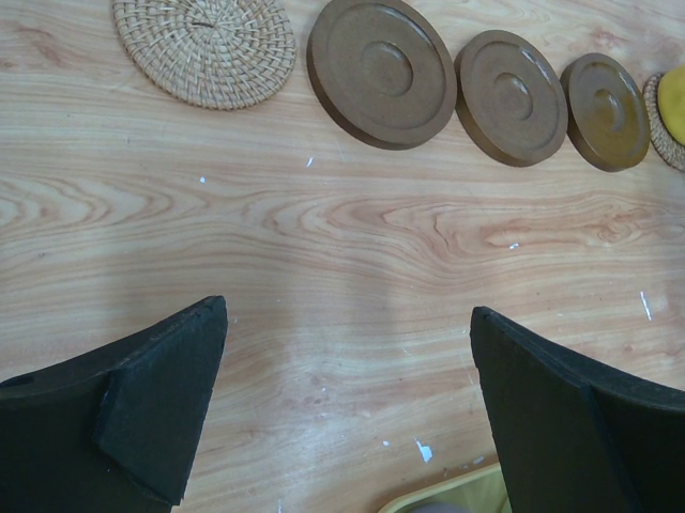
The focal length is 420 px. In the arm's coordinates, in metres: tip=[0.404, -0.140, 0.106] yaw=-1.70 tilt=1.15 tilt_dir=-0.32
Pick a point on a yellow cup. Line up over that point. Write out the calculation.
Yellow cup: pixel (667, 100)
Where the gripper would land: (283, 328)
Error right in the image ≈ 0.358 m
Error up in the image ≈ 0.233 m
Image right, in the arm's axes = (cos(yaw), sin(yaw)) = (cos(-1.70), sin(-1.70)) = (-0.129, -0.992)
Image up, in the arm's axes = (-sin(yaw), cos(yaw)) = (0.992, -0.129)
Move = error right × image right + error up × image up = 0.358 × (-0.129, -0.992) + 0.233 × (0.992, -0.129) = (0.185, -0.385) m
Goal = tip + move = (0.404, -0.140) + (0.185, -0.385) = (0.589, -0.525) m
Distance to move = √(0.185² + (-0.385)²) = 0.427 m
Lined up before moving (within 0.02 m)? 0.427 ≥ 0.02, so no
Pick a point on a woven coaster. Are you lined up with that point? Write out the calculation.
Woven coaster: pixel (217, 53)
Where the gripper would land: (283, 328)
Error right in the image ≈ -0.051 m
Error up in the image ≈ 0.151 m
Image right, in the arm's axes = (cos(yaw), sin(yaw)) = (cos(-1.70), sin(-1.70)) = (-0.129, -0.992)
Image up, in the arm's axes = (-sin(yaw), cos(yaw)) = (0.992, -0.129)
Move = error right × image right + error up × image up = -0.051 × (-0.129, -0.992) + 0.151 × (0.992, -0.129) = (0.156, 0.031) m
Goal = tip + move = (0.404, -0.140) + (0.156, 0.031) = (0.560, -0.109) m
Distance to move = √(0.156² + 0.031²) = 0.159 m
Lined up (within 0.02 m)? 0.159 ≥ 0.02, so no
